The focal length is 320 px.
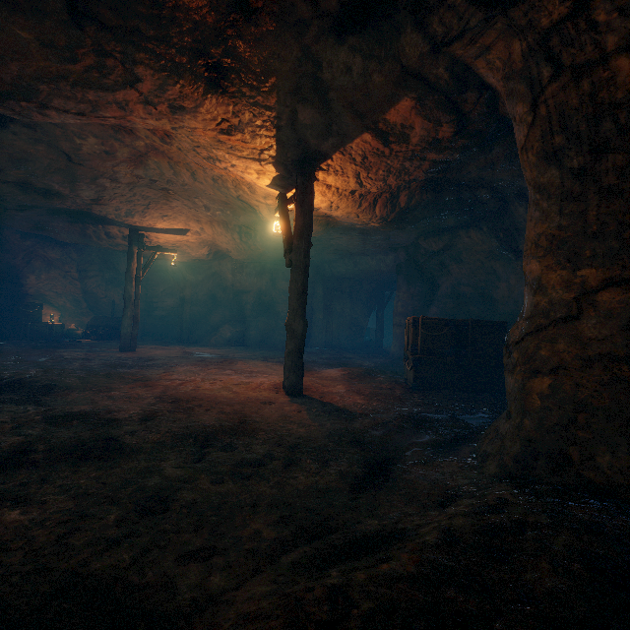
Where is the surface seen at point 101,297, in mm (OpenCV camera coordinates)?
(-13119, -1060, 19391)

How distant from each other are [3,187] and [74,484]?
404 inches

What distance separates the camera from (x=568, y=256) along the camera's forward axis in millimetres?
3129

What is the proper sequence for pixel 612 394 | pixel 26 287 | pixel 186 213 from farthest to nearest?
pixel 26 287 > pixel 186 213 > pixel 612 394

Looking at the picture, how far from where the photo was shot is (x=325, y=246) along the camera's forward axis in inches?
602

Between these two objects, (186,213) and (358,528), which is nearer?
(358,528)

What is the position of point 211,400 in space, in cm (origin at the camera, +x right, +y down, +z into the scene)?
(-176, 144, 532)

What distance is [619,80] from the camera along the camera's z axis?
2.80 metres

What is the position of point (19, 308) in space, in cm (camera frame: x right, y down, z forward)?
(-1325, -29, 1411)

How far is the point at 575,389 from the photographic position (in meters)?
2.71

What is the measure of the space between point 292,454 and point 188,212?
10739mm

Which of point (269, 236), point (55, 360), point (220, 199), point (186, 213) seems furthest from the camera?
point (269, 236)

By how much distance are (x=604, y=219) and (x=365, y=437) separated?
3.31m

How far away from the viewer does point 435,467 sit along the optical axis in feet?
10.1

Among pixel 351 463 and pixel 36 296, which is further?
pixel 36 296

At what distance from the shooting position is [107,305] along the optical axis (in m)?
19.6

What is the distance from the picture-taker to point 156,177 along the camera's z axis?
9203mm

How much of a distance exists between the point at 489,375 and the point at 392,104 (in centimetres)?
582

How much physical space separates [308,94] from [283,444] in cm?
514

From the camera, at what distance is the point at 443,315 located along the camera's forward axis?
12812mm

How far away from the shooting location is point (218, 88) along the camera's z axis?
15.6ft

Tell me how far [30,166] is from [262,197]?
5623 mm
